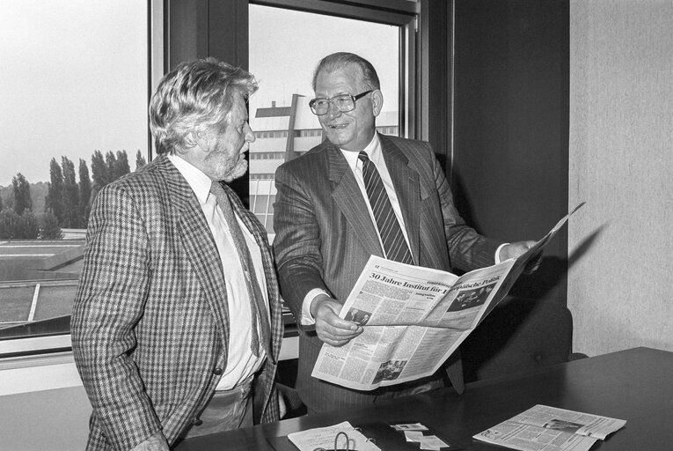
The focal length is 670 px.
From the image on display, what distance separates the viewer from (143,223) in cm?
158

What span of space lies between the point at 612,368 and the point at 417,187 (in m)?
0.90

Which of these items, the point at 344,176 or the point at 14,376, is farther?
the point at 14,376

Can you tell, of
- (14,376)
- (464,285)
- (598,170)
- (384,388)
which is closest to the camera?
(464,285)

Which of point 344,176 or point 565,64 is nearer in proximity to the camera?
point 344,176

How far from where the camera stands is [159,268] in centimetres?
159

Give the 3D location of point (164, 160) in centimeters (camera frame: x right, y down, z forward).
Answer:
(-46, -17, 178)

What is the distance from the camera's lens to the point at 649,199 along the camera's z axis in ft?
10.2

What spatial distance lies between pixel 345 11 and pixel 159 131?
1.87 m

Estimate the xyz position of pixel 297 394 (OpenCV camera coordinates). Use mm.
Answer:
(-128, 558, 2205)

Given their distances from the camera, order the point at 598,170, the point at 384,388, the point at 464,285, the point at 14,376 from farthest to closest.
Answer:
1. the point at 598,170
2. the point at 14,376
3. the point at 384,388
4. the point at 464,285

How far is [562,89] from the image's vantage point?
3479 mm

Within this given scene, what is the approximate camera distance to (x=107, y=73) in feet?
9.14

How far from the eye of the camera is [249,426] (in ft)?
5.75

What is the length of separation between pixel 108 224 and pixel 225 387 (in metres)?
0.51

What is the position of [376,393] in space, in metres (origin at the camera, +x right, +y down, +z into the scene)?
(0.12, 0.51, 2.01)

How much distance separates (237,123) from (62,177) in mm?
1182

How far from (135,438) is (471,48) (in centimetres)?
283

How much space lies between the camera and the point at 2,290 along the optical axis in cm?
259

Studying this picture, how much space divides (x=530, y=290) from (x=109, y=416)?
2577 mm

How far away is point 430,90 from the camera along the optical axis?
3.62 metres

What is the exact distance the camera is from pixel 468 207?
3.62 meters

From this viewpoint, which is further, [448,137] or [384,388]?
[448,137]
